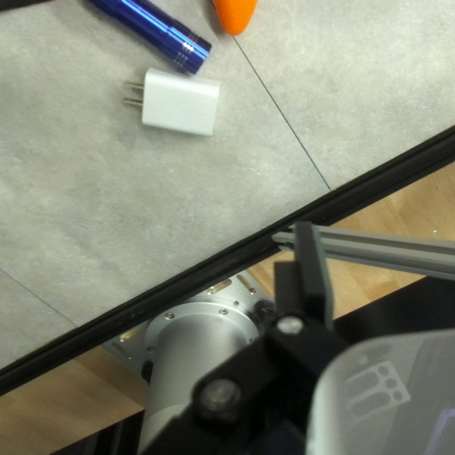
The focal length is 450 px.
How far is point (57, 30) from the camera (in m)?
0.315
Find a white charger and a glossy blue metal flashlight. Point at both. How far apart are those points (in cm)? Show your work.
White charger: pixel (177, 103), depth: about 32.5 cm
Glossy blue metal flashlight: pixel (175, 46), depth: about 30.8 cm
Offset across the image: about 3.4 cm
Depth offset = 32.5 - 30.8 = 1.7 cm
Total distance = sqrt(offset across the image^2 + depth offset^2) = sqrt(3.4^2 + 1.7^2) = 3.8 cm
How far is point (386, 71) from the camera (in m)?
0.348
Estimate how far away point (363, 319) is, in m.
0.555
